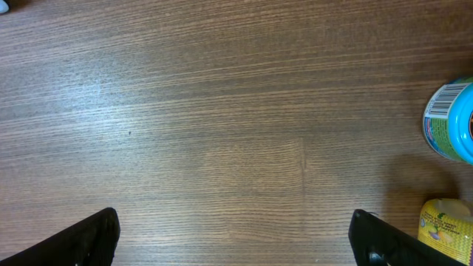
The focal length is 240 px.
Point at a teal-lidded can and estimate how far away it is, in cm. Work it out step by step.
Location: (448, 109)
Opposite edges: (447, 83), (447, 157)
Size in pixels = 157 - 83 = 74 px
True size ≈ 6.0 cm
Depth = focal length * true size / size in pixels = 240 * 6.0 / 74 = 19.5 cm
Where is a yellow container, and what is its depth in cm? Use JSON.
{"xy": [446, 224], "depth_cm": 17.7}
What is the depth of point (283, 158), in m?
0.227
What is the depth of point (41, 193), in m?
0.264
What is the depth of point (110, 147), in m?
0.246
